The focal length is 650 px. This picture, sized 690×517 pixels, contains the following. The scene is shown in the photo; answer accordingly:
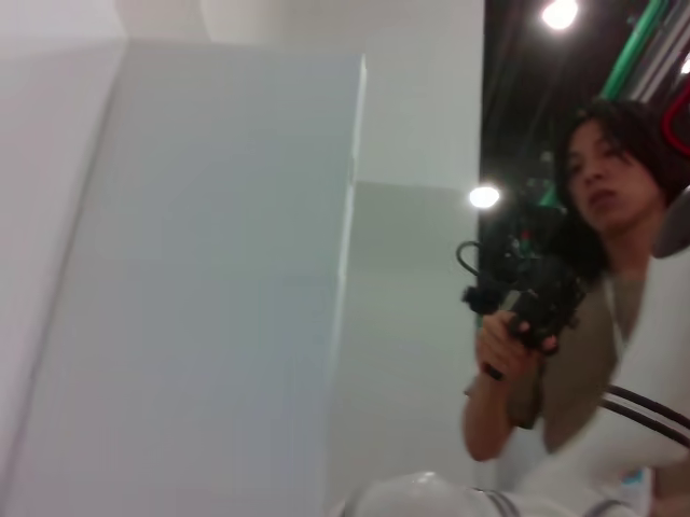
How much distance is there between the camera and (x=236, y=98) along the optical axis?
3.362 ft

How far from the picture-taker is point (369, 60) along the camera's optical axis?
249.6cm

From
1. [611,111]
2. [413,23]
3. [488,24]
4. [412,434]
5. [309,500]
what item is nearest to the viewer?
[309,500]

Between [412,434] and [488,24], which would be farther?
[488,24]

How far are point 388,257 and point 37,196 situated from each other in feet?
4.537

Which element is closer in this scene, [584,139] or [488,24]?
[584,139]

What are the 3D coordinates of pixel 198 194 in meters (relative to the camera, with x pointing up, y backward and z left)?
(0.097, -0.947, 0.200)

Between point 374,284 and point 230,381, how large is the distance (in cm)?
127.5

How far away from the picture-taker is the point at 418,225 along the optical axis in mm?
2166

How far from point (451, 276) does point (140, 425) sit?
140.8 cm

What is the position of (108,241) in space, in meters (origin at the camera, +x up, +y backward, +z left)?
(0.027, -0.916, 0.319)

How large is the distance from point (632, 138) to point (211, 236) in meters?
0.669

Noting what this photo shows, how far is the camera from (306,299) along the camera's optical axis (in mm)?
869

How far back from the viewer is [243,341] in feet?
2.781

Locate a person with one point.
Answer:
(588, 324)

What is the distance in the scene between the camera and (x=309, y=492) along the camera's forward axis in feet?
2.518

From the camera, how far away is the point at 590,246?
3.851 feet

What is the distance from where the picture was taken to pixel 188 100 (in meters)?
1.024
